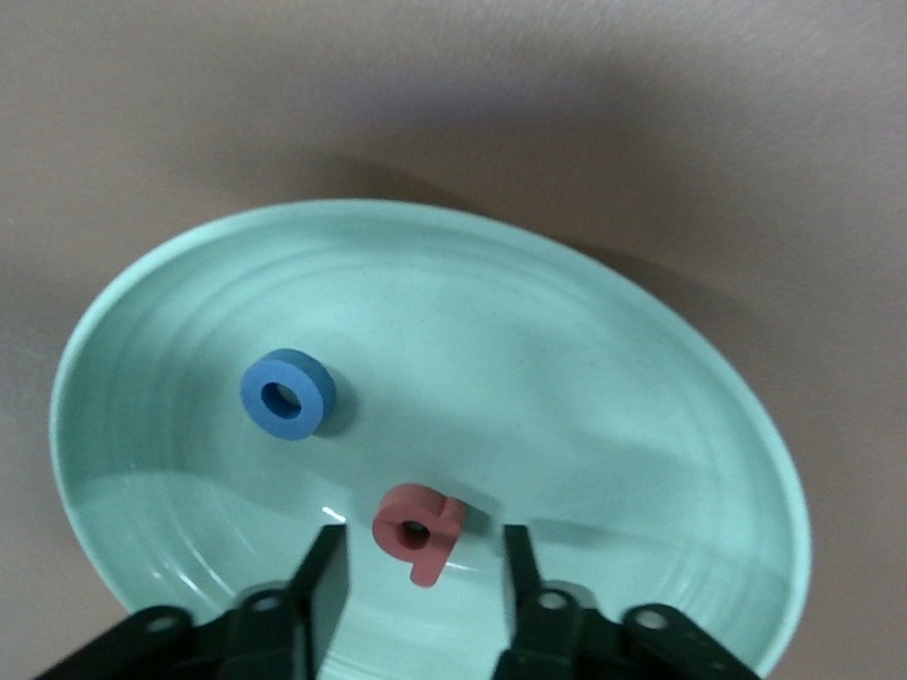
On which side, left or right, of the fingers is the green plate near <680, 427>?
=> Going by the photo, right.
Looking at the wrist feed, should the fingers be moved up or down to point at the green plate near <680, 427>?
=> The gripper should go up.
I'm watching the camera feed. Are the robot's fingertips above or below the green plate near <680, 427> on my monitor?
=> In the photo, the robot's fingertips are below the green plate near <680, 427>.
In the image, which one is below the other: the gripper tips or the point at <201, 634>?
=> In the image, the point at <201, 634> is below the gripper tips.
